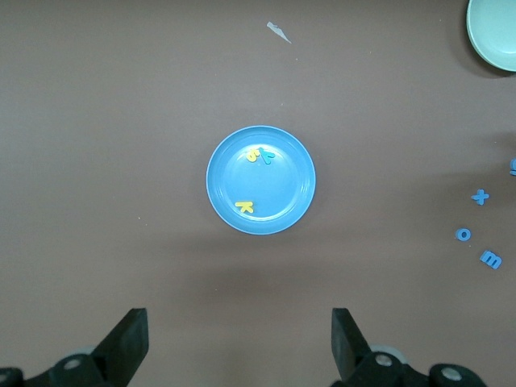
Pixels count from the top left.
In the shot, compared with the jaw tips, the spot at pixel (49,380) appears lower.
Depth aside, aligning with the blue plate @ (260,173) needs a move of 1 centimetre to the right and 7 centimetres up.
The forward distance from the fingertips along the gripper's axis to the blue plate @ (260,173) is 42 centimetres.
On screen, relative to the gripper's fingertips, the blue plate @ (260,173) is higher.
